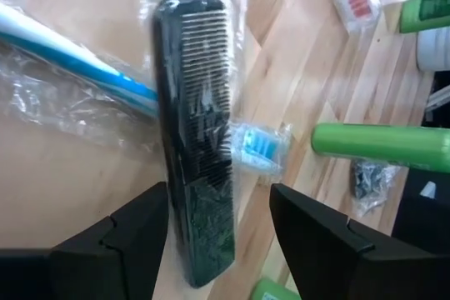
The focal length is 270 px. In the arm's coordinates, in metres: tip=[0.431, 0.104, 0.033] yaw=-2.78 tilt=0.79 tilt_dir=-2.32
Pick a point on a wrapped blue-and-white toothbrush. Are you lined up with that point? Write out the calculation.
Wrapped blue-and-white toothbrush: pixel (55, 59)
Spot straight below the gripper: (223, 199)
Offset right in the image ≈ -0.060 m
Offset up in the image ≈ 0.045 m
Image right, in the arm's axes = (cos(yaw), sin(yaw)) = (cos(-2.78), sin(-2.78)) = (-0.935, -0.354)
Image up, in the arm's axes = (-sin(yaw), cos(yaw)) = (0.354, -0.935)
Move = offset right × image right + offset up × image up = -0.060 × (-0.935, -0.354) + 0.045 × (0.354, -0.935) = (0.072, -0.021) m
Goal = tip + move = (0.431, 0.104) + (0.072, -0.021) = (0.503, 0.083) m
Length of the move = √(0.072² + (-0.021)²) = 0.075 m
Lined up (within 0.02 m)? 0.075 ≥ 0.02, so no
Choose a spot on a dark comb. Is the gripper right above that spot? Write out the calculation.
Dark comb: pixel (197, 151)
Spot straight below the gripper: (223, 199)
Offset right in the image ≈ -0.018 m
Offset up in the image ≈ 0.020 m
Image right, in the arm's axes = (cos(yaw), sin(yaw)) = (cos(-2.78), sin(-2.78)) = (-0.935, -0.354)
Image up, in the arm's axes = (-sin(yaw), cos(yaw)) = (0.354, -0.935)
Move = offset right × image right + offset up × image up = -0.018 × (-0.935, -0.354) + 0.020 × (0.354, -0.935) = (0.024, -0.012) m
Goal = tip + move = (0.431, 0.104) + (0.024, -0.012) = (0.455, 0.092) m
Length of the move = √(0.024² + (-0.012)²) = 0.027 m
Lined up (within 0.02 m)? 0.027 ≥ 0.02, so no
